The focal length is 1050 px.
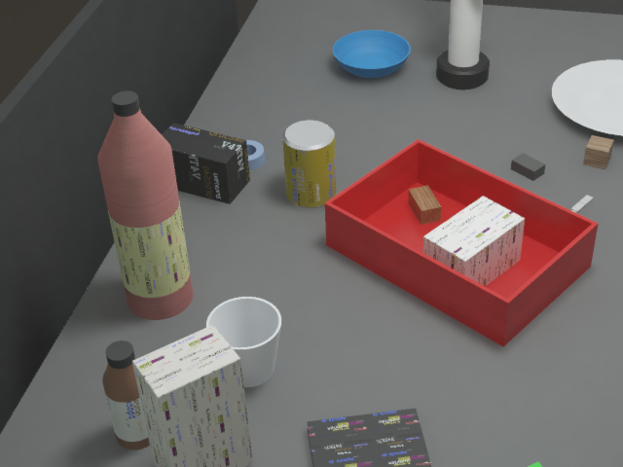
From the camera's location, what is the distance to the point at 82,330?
4.453 ft

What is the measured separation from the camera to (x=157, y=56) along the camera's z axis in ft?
5.756

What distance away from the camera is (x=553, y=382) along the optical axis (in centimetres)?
125.6

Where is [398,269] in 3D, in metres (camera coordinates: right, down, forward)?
(0.114, 0.047, 1.378)

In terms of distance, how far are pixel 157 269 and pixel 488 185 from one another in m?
0.479

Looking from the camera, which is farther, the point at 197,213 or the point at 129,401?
the point at 197,213

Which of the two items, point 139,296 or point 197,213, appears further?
point 197,213

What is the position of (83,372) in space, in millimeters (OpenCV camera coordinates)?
(-282, 172, 1300)

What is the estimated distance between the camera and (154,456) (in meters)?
1.166

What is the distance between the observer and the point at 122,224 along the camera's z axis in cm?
127.2

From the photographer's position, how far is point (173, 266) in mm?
1324

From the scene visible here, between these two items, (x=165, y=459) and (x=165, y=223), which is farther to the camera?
(x=165, y=223)

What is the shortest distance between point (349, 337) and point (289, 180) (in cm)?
29.2

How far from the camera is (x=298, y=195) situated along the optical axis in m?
1.521

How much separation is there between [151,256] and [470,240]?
1.329 ft

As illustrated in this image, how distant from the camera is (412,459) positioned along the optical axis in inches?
45.71

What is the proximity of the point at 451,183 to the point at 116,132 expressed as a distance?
527 mm
